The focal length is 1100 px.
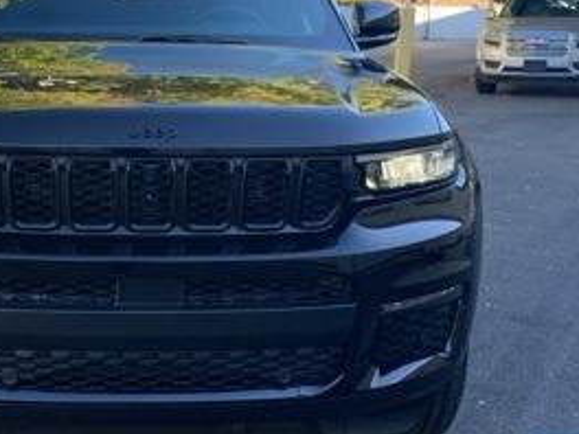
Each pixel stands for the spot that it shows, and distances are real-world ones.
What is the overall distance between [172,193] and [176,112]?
9.4 inches

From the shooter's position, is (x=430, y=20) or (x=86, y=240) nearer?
(x=86, y=240)

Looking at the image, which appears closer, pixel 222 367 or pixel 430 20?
pixel 222 367

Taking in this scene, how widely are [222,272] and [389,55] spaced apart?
73.5 feet

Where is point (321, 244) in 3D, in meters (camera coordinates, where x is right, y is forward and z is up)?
(0.08, 2.96, -0.07)

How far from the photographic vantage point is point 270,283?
2895 mm

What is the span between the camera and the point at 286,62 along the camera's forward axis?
371cm

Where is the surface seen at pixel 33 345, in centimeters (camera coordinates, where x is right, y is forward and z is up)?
(-66, 278, -33)

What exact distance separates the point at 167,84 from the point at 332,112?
0.49 meters

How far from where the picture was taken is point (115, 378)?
2886 mm

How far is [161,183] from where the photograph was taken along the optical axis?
9.38ft

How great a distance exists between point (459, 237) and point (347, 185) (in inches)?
16.0

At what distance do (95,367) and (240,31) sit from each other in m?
1.77

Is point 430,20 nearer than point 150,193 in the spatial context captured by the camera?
No

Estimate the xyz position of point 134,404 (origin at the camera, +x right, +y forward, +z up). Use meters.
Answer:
(-0.41, 2.89, -0.50)

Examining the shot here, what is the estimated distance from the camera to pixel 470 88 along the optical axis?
18580 millimetres

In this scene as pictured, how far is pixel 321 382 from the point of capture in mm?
3039

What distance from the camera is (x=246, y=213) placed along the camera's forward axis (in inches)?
115

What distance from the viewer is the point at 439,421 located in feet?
11.9

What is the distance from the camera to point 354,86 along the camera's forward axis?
350 centimetres

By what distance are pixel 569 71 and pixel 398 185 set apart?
14.3 metres
